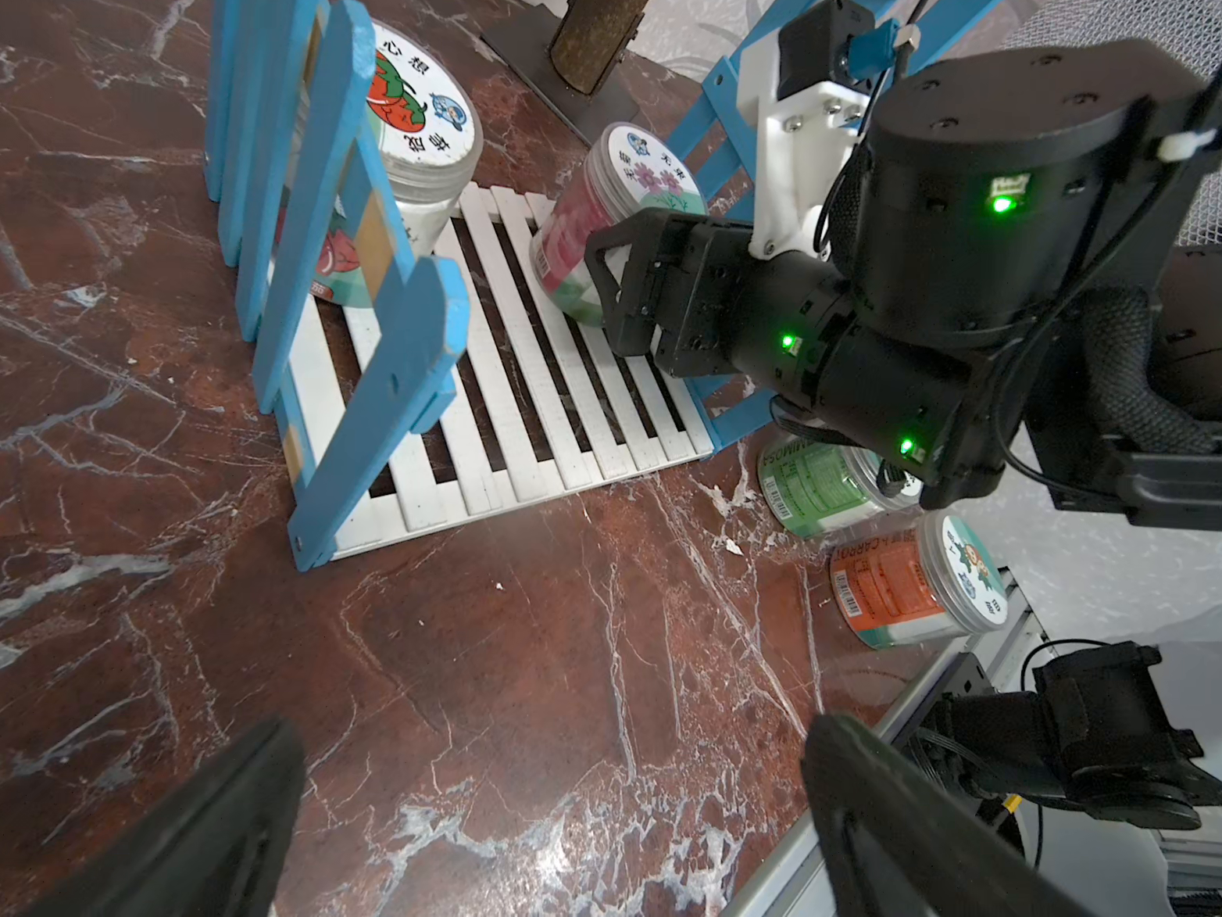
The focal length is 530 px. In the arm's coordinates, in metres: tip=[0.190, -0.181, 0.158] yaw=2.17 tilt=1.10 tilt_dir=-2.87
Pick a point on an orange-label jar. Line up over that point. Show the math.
Orange-label jar: at (909, 584)
Going straight down, the gripper lands at: (346, 761)
Offset right in the image ≈ 0.362 m
Offset up in the image ≈ 0.105 m
Image right, in the arm's axes = (cos(yaw), sin(yaw)) = (cos(2.17), sin(2.17)) = (-0.564, 0.826)
Image up, in the arm's axes = (-sin(yaw), cos(yaw)) = (-0.826, -0.564)
Move = offset right · image right + offset up · image up = 0.362 · (-0.564, 0.826) + 0.105 · (-0.826, -0.564) = (-0.291, 0.240) m
Goal = tip + move = (0.190, -0.181) + (-0.291, 0.240) = (-0.101, 0.059) m
Length of the move = √((-0.291)² + 0.240²) = 0.377 m
Lined up before moving (within 0.02 m)? 0.377 ≥ 0.02, so no
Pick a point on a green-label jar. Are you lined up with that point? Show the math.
Green-label jar: at (811, 481)
Going straight down, the gripper lands at: (346, 761)
Offset right in the image ≈ 0.297 m
Offset up in the image ≈ 0.173 m
Image right, in the arm's axes = (cos(yaw), sin(yaw)) = (cos(2.17), sin(2.17)) = (-0.564, 0.826)
Image up, in the arm's axes = (-sin(yaw), cos(yaw)) = (-0.826, -0.564)
Move = offset right · image right + offset up · image up = 0.297 · (-0.564, 0.826) + 0.173 · (-0.826, -0.564) = (-0.310, 0.148) m
Goal = tip + move = (0.190, -0.181) + (-0.310, 0.148) = (-0.120, -0.033) m
Length of the move = √((-0.310)² + 0.148²) = 0.344 m
Lined up (within 0.02 m)? 0.344 ≥ 0.02, so no
